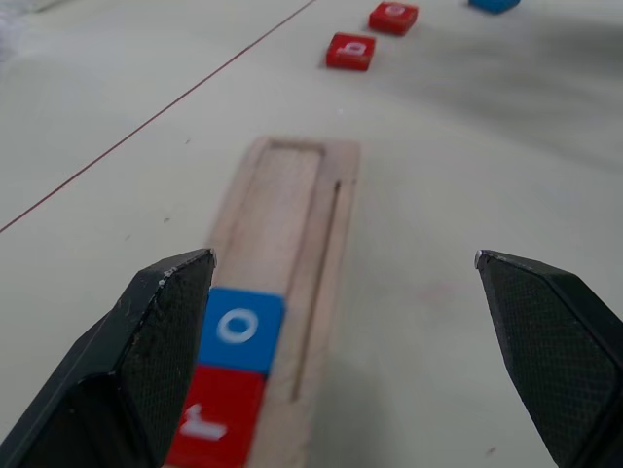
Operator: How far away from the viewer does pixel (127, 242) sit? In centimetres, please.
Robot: 18.8 centimetres.
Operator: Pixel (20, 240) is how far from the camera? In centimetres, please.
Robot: Close to 19.1 centimetres.
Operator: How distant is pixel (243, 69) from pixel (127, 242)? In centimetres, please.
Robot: 17.0 centimetres
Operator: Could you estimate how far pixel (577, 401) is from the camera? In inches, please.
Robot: The camera is 2.5 inches from pixel (577, 401).
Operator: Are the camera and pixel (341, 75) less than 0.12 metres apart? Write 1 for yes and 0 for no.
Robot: 0
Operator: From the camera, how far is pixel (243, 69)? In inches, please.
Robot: It's 11.5 inches away.
